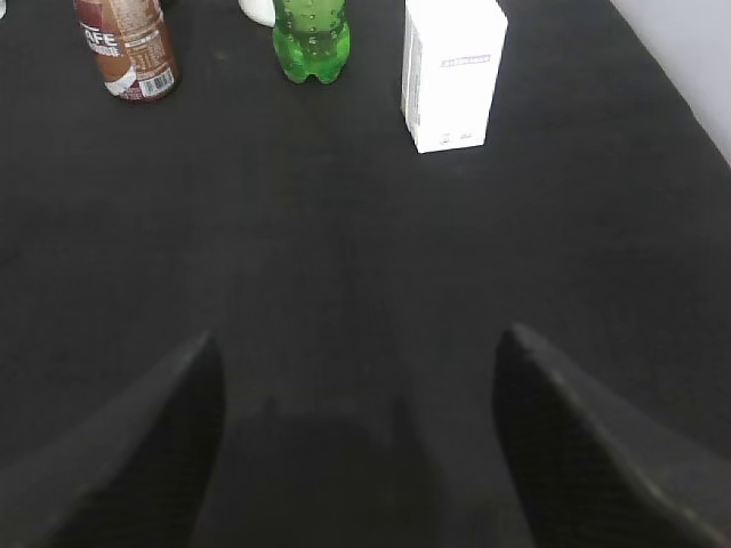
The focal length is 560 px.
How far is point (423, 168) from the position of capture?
0.362m

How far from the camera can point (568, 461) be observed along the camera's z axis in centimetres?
8.2

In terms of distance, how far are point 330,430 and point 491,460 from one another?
7.4 cm

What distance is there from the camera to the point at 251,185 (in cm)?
35.6

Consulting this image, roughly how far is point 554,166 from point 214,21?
300 mm

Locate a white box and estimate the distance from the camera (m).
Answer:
[451,71], 0.324 m

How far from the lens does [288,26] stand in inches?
15.17

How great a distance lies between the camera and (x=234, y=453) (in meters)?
0.256

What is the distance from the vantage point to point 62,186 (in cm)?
35.7

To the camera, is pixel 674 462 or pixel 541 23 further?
pixel 541 23

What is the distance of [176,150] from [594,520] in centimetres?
35.4

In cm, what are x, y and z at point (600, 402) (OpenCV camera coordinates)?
(3.3, 2.2, 8.1)

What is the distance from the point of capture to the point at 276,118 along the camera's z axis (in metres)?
0.393

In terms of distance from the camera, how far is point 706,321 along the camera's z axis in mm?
293

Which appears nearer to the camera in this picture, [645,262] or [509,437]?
[509,437]

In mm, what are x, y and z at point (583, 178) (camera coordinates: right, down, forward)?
(135, -47, 354)

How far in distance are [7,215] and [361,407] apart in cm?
24.9

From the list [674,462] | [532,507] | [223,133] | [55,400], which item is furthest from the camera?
[223,133]
